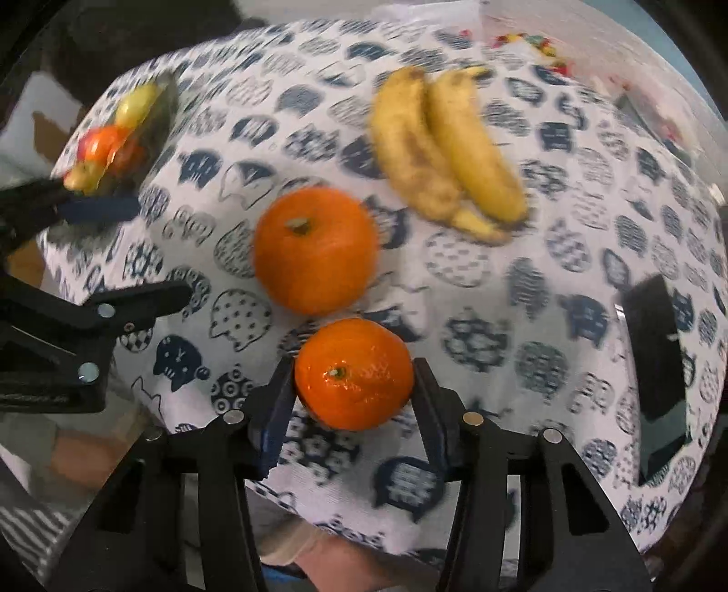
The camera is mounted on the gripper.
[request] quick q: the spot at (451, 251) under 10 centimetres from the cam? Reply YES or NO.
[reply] NO
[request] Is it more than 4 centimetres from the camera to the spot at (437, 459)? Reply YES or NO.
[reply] YES
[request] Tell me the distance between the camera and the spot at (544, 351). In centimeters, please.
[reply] Estimated at 13.6 centimetres.
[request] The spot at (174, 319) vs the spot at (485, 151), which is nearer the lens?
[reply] That's the spot at (485, 151).
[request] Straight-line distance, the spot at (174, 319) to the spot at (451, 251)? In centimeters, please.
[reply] Around 18.4 centimetres.
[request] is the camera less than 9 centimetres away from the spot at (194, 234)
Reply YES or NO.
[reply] NO
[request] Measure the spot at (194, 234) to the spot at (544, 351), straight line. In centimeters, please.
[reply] About 24.3 centimetres apart.
